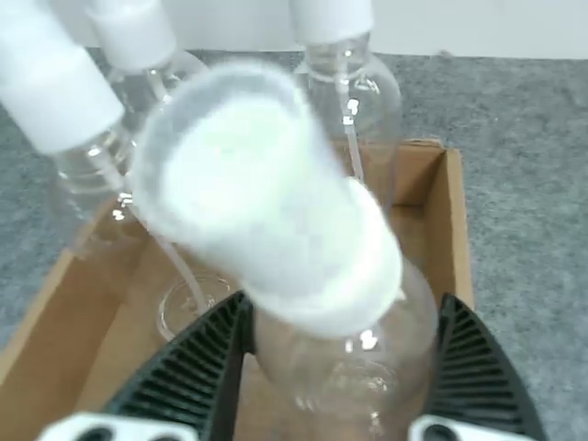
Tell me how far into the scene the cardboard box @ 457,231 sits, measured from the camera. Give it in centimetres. Around 15.3 cm.
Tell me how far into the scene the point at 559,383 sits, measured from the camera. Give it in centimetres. Around 15.6 cm.
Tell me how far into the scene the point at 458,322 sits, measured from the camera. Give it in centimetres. Around 10.2 cm.
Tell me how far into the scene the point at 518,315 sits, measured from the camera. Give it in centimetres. Around 17.4 cm.
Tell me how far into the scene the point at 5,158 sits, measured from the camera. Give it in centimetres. Around 26.6 cm.
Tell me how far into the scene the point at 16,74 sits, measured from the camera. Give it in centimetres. Around 8.7 cm.
